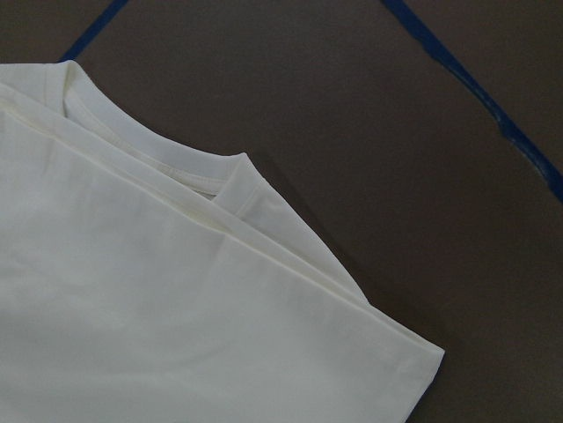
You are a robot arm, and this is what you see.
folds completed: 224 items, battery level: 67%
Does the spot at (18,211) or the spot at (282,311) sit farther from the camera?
the spot at (18,211)

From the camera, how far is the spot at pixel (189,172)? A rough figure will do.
12in

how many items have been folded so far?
224 items

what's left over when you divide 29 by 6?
5

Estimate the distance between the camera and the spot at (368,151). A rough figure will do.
10in

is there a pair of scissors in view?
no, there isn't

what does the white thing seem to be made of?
soft fabric, maybe cotton

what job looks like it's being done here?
probably folding a shirt

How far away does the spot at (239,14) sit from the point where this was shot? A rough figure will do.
11in

